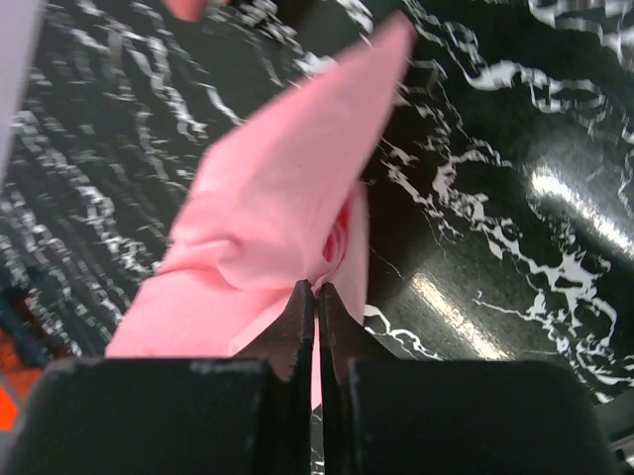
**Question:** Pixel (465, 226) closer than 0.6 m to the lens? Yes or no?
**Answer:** Yes.

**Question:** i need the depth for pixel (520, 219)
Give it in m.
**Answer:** 0.288 m.

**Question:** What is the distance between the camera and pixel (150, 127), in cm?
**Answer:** 43.5 cm.

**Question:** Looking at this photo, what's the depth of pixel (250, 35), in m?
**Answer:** 0.350 m.

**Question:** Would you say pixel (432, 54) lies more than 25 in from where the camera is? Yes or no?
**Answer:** No.

